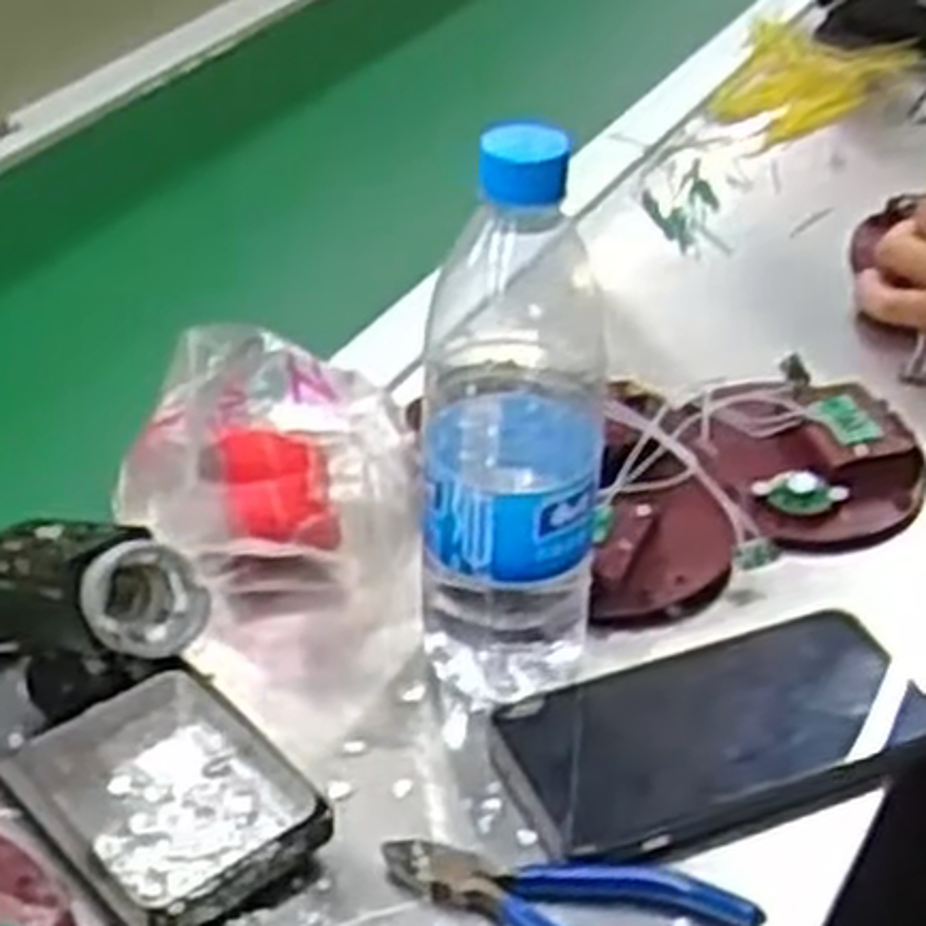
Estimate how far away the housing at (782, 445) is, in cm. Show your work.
Opposite edges: (682, 440), (916, 440)
Physical size ≈ 10.9 cm
Apparent size = 916 − 682 = 234 px
Focal length ≈ 1650 px
Distance from the camera = focal length × physical size ÷ apparent size = 1650 × 10.9 ÷ 234 = 76.9 cm
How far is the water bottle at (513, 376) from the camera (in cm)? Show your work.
Opposite edges: (525, 122), (499, 701)
Physical size ≈ 21.3 cm
Apparent size = √((525 − 499)² + (701 − 122)²) = 580 px
Distance from the camera = focal length × physical size ÷ apparent size = 1650 × 21.3 ÷ 580 = 60.6 cm
